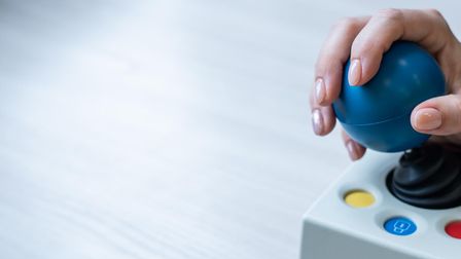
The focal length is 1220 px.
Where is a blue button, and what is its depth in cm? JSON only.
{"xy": [399, 226], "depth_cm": 75.6}
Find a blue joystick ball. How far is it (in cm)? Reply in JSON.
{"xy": [390, 99], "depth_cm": 73.3}
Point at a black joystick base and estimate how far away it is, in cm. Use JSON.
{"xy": [430, 179], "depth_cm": 77.7}
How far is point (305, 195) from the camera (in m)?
0.889
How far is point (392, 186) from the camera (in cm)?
79.2
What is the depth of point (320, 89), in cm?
75.7
